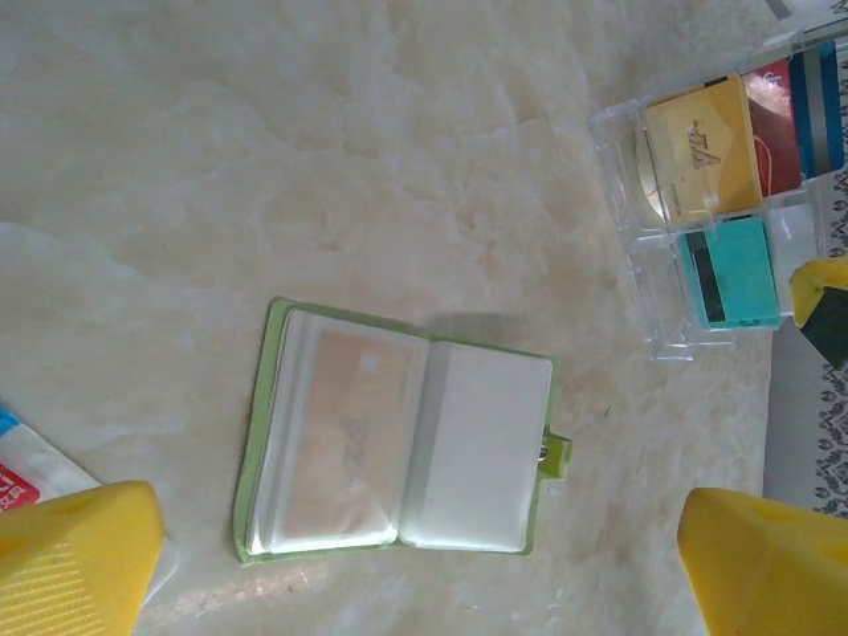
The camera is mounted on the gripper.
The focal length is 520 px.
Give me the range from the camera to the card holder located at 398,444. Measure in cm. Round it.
25

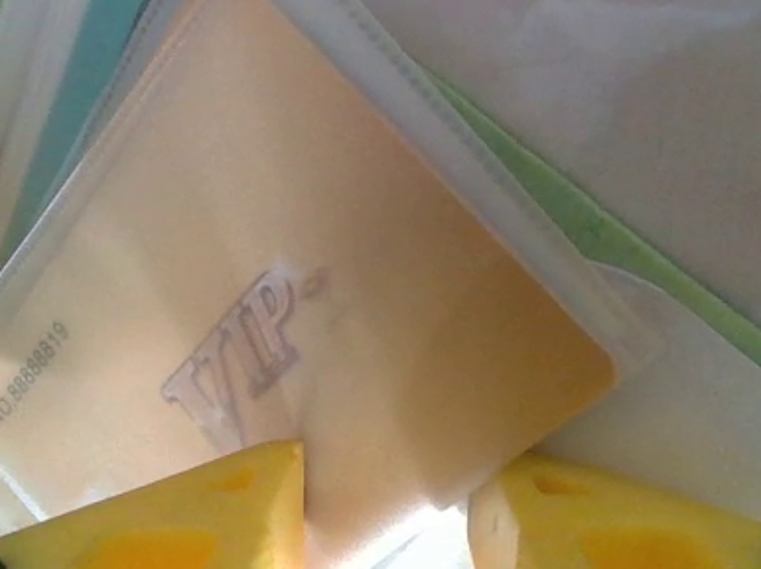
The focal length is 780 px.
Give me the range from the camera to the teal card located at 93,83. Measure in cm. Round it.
10

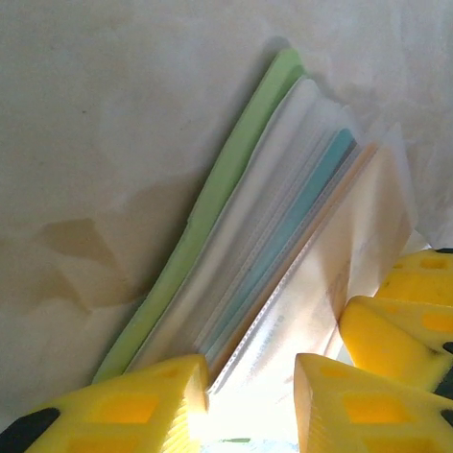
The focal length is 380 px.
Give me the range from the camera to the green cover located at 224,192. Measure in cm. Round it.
9

